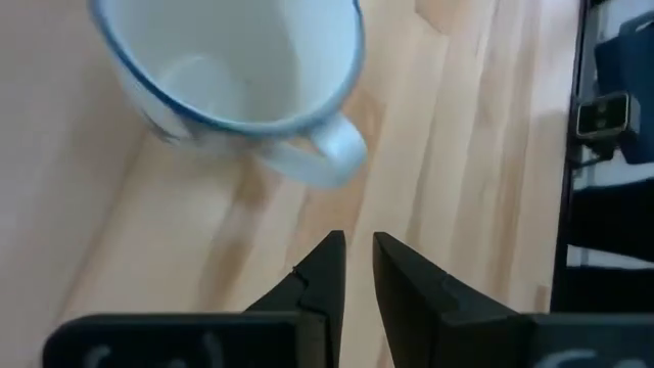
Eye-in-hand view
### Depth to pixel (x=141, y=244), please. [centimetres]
approximately 17.3 centimeters

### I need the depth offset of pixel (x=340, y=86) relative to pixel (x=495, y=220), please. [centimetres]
approximately -19.2 centimeters

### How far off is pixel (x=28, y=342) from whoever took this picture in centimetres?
approximately 14.8 centimeters

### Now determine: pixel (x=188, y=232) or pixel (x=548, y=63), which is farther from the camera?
pixel (x=548, y=63)

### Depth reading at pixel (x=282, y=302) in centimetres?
approximately 6.2 centimeters

